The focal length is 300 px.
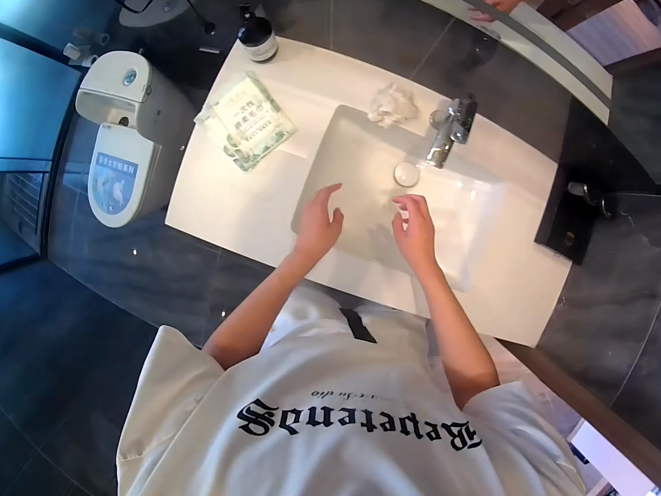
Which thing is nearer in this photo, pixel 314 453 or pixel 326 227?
pixel 314 453

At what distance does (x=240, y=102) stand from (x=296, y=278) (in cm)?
43.9

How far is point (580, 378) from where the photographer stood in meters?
0.520

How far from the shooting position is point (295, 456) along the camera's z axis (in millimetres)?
211

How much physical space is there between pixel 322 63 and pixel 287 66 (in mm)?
82

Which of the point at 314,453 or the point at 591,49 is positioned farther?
the point at 591,49

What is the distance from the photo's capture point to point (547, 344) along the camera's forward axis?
687mm

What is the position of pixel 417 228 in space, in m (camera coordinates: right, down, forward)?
(0.163, -0.038, 0.547)

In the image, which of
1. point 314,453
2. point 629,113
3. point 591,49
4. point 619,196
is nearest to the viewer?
point 314,453

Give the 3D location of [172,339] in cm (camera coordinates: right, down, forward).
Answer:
(-21.0, 11.7, 34.1)

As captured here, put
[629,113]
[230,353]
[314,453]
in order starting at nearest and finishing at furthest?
[314,453]
[230,353]
[629,113]

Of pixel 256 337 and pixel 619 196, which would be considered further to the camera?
pixel 619 196

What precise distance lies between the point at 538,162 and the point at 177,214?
37.69 inches

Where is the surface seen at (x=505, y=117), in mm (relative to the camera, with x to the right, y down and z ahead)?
(426, -332, 608)

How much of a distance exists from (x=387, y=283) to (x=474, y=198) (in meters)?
0.331

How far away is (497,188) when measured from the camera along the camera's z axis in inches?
27.93

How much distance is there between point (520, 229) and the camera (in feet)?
2.289

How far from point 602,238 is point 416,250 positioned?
1.992ft

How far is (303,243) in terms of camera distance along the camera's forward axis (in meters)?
0.512

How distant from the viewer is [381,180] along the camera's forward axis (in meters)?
0.799

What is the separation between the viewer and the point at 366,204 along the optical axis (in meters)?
0.802

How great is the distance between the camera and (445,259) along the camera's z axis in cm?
74.7

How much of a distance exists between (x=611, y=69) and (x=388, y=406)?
4.417ft
